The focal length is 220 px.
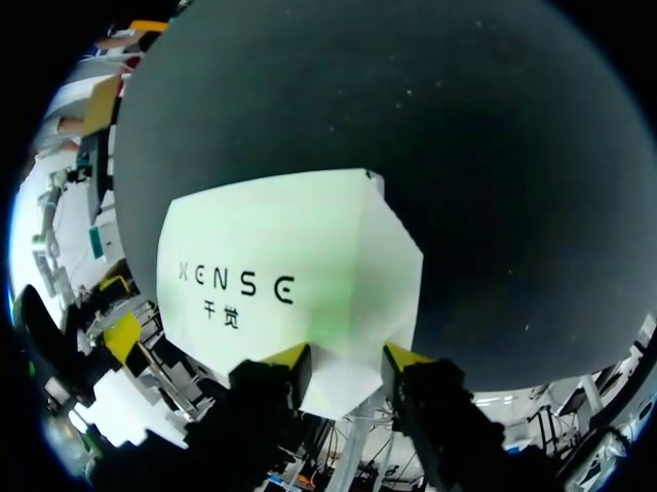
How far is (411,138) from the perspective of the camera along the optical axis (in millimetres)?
118

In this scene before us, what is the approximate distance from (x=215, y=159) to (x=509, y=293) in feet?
0.96

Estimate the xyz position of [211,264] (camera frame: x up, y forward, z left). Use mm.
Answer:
(-1, 132, 93)

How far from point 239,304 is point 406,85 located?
18.2cm

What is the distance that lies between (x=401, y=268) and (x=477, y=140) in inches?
3.94

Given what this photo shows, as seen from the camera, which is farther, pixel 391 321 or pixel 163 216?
pixel 163 216

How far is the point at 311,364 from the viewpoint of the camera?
0.11 meters

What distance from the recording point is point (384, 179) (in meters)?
0.13

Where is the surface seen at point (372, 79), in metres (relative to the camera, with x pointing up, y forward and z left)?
(0.128, 0.108, -0.020)

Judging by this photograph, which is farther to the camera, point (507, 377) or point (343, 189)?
point (507, 377)

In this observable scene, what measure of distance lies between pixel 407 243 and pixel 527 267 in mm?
102

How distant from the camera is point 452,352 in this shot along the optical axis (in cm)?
16.5

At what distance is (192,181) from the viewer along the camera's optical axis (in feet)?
0.62

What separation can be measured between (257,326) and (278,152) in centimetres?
13.0

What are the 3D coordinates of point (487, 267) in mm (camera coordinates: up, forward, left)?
(-3, 130, -104)

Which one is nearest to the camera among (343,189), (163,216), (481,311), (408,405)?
(408,405)

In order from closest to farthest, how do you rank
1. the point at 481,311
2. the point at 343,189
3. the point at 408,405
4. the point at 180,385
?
the point at 408,405 < the point at 343,189 < the point at 481,311 < the point at 180,385

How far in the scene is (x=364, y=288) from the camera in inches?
4.09

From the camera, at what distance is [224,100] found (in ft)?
0.47

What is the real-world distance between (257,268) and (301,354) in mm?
55

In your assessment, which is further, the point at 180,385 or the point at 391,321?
the point at 180,385

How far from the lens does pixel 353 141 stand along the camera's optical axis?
130 mm

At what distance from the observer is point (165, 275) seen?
6.29 inches
